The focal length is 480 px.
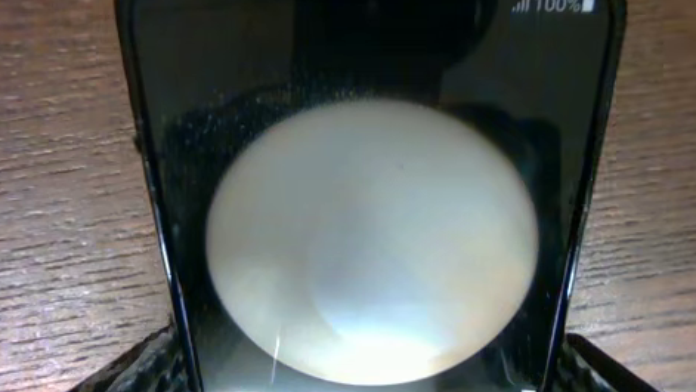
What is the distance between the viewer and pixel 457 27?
0.068 meters

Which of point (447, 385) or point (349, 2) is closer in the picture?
point (349, 2)

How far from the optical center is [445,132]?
7.2 cm

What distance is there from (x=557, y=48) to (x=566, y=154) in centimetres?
1.7

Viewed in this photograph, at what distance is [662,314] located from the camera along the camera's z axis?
0.339 ft

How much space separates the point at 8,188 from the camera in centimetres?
8.6

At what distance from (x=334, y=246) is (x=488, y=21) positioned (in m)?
0.041

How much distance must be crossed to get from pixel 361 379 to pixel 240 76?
57 mm

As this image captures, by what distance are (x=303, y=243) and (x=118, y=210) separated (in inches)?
1.42

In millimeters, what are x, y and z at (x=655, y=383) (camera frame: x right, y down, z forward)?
(75, 46, 112)

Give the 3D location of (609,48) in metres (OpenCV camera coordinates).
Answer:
(0.039, -0.022, 0.069)

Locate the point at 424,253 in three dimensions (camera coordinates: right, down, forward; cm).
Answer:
(1.3, 0.9, 7.8)

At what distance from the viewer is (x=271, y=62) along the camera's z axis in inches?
2.79

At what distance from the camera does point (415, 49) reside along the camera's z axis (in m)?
0.069

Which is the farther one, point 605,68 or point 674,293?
point 674,293

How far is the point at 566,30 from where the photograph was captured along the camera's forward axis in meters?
0.068

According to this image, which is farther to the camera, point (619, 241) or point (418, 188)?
point (619, 241)

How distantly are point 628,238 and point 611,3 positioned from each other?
5.1 centimetres

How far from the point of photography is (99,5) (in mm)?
75

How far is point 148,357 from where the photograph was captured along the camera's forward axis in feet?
0.265
